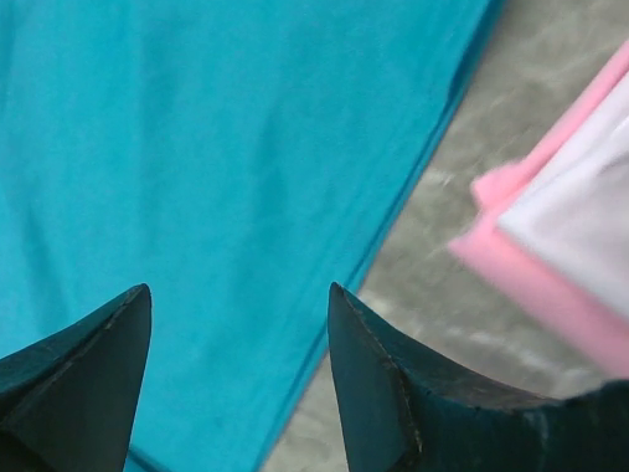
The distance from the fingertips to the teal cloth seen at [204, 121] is 12.7 centimeters.
